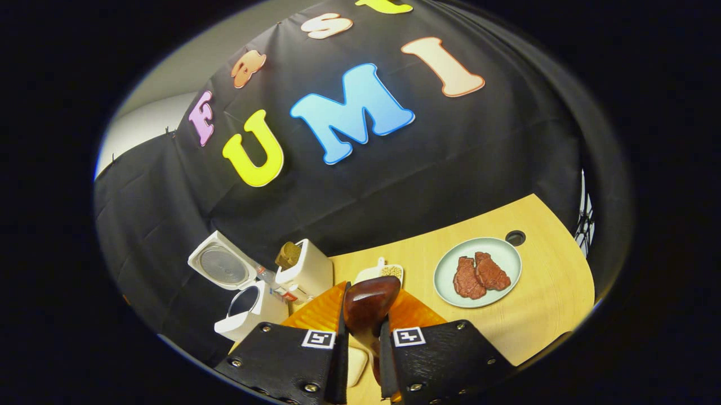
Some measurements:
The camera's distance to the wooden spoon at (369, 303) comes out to 7.5 cm.
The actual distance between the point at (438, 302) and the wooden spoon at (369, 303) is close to 35.9 cm.
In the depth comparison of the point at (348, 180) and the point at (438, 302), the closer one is the point at (438, 302).
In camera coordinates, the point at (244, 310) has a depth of 46.8 cm.
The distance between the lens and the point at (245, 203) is 76.4 cm.
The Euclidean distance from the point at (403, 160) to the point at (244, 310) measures 86.4 cm.
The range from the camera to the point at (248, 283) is 53.7 cm.
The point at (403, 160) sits 57.2 cm from the camera.
